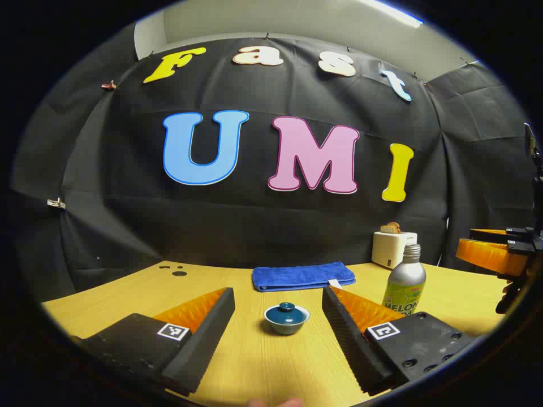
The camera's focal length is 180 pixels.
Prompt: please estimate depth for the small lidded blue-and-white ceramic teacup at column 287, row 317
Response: 24.7 centimeters.

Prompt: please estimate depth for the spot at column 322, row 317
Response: 29.3 centimeters.

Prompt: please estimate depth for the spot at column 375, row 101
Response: 67.8 centimeters.

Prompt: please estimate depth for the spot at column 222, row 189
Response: 65.6 centimeters.

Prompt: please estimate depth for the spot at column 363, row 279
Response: 50.4 centimeters.

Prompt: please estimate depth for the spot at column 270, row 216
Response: 66.9 centimeters.

